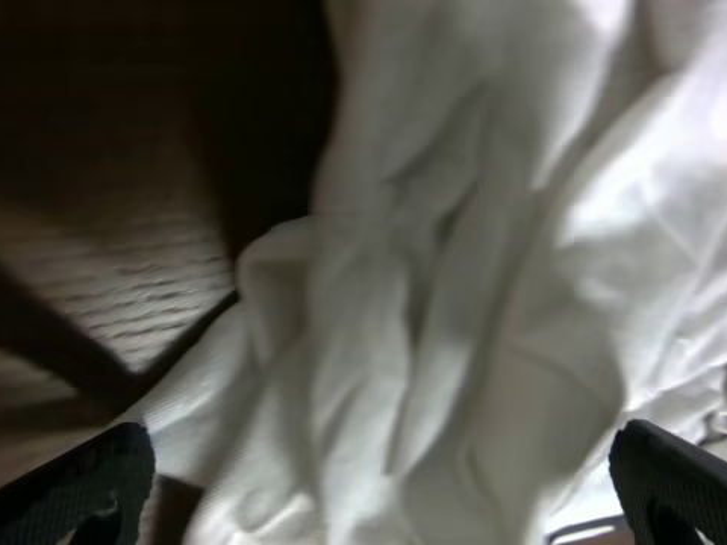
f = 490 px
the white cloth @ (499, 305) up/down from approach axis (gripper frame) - Up by 0.025 m
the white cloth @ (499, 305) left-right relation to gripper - Right
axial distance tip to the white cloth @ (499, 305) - 0.013 m
